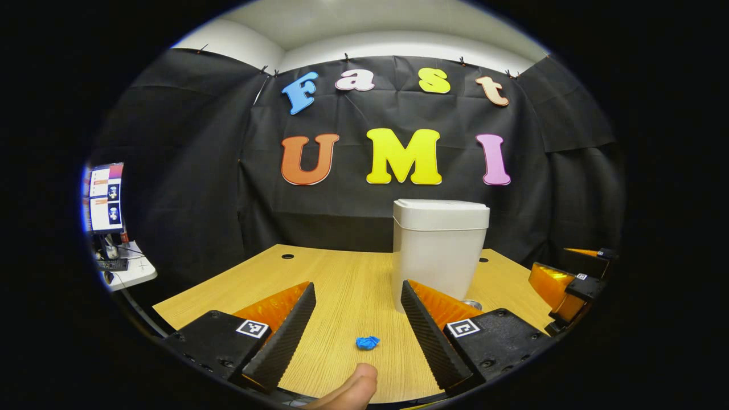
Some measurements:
[request] For pixel column 428, row 87 and pixel column 431, row 260, whose distance to the camera is larger?
[reply] pixel column 428, row 87
[request] Need the closer of pixel column 390, row 348 and pixel column 302, row 140 to the camera.
[reply] pixel column 390, row 348
[request] What's the distance from my viewpoint to pixel column 435, row 306? Measure in millimetres. Just the number.
[reply] 102
[request] distance from camera to pixel column 287, row 171? Measure in millimetres. Just the number.
[reply] 806
[request] What's the range from the camera to pixel column 293, row 203? Measure in millimetres. Just the number.
[reply] 811
